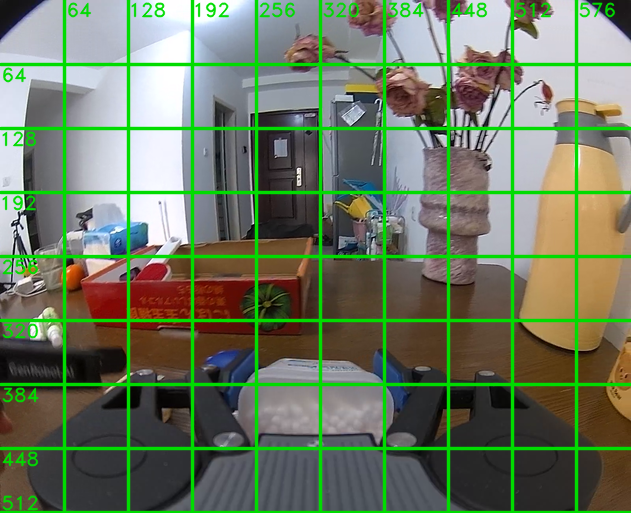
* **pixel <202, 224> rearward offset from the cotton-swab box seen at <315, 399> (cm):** 299
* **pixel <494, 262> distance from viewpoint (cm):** 78
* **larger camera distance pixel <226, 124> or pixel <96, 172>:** pixel <226, 124>
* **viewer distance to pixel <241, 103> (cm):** 395
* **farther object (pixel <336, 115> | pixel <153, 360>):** pixel <336, 115>
